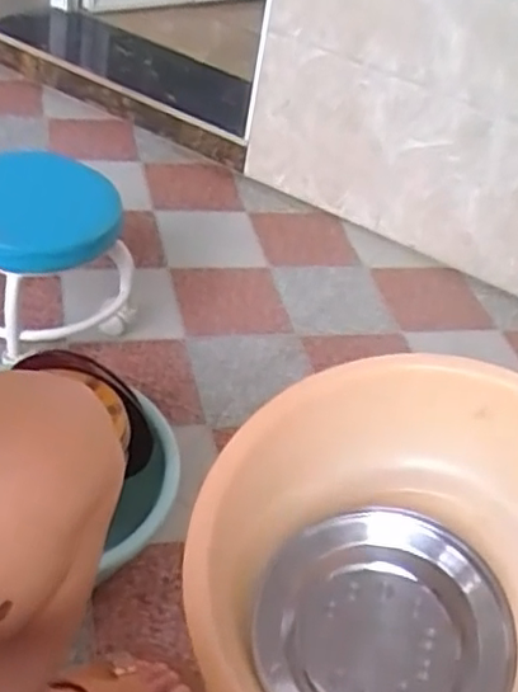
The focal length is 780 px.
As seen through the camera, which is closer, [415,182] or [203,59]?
[415,182]

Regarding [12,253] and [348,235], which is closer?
[12,253]

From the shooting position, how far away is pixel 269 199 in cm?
158.5

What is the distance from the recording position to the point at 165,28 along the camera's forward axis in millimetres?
2035

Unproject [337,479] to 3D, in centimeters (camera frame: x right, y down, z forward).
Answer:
(6.8, 11.7, 68.4)

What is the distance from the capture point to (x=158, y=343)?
1221mm

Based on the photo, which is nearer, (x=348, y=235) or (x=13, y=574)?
(x=13, y=574)

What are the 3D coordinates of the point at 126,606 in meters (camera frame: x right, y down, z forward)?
(-0.153, 0.300, 0.887)

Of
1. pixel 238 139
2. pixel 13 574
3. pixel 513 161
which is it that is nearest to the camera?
pixel 13 574

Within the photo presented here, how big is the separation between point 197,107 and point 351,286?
578 mm

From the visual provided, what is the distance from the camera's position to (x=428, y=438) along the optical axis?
0.670 metres

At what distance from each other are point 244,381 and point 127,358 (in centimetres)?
18.5

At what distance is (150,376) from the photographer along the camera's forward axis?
3.879 ft

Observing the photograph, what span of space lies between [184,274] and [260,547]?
76.9 centimetres

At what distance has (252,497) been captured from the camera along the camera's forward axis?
26.44 inches

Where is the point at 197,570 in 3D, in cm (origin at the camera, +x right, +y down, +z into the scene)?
(-4.4, 16.2, 55.8)

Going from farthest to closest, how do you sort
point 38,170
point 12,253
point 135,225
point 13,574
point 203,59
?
point 203,59
point 135,225
point 38,170
point 12,253
point 13,574

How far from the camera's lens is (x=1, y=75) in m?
1.896

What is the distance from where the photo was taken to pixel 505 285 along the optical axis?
1.434 m

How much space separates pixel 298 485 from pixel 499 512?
0.553ft

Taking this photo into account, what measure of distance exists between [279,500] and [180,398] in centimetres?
49.3

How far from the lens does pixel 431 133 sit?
4.529ft

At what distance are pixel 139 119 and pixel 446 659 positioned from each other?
1453 millimetres
